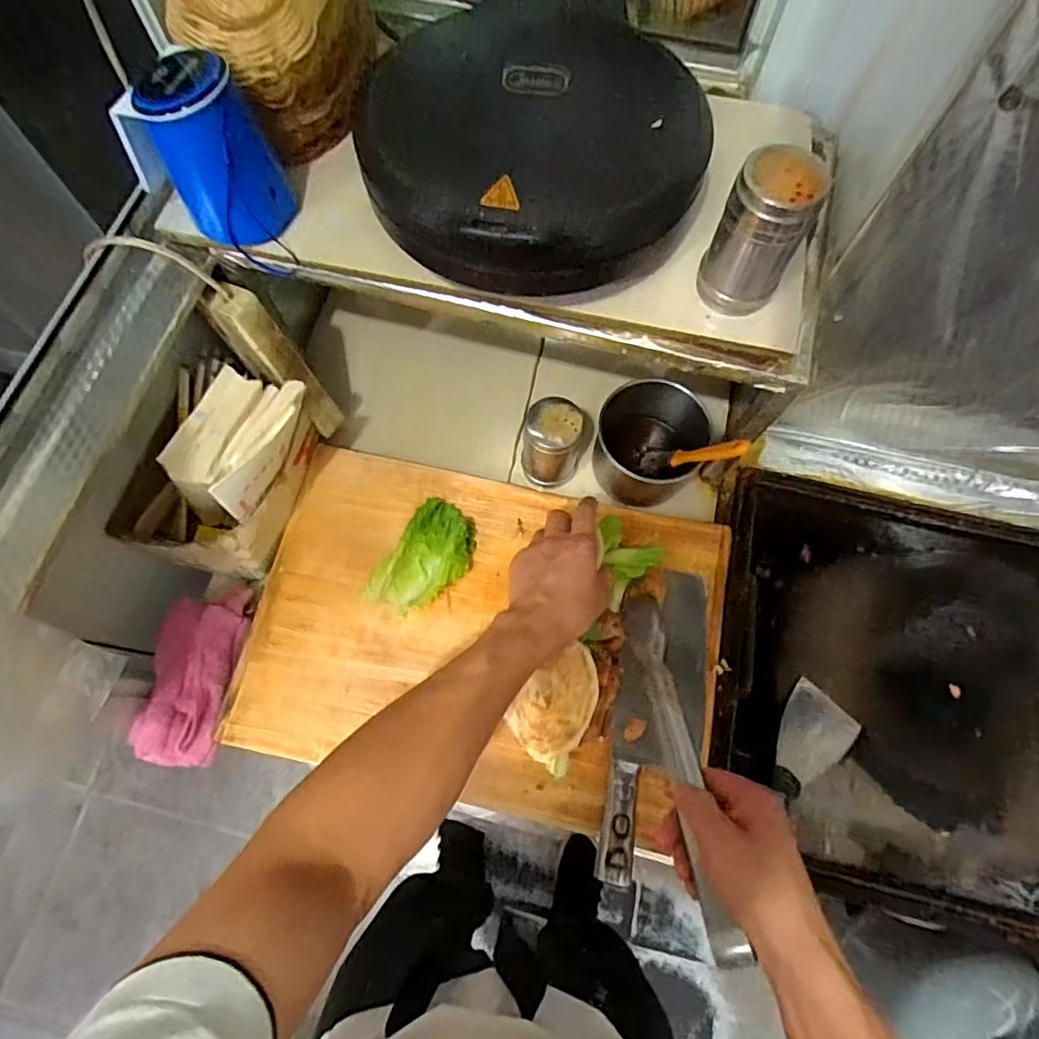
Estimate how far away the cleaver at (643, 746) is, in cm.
59.5
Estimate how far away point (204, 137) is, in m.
0.440
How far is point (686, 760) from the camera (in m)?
0.464
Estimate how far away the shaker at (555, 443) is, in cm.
65.9
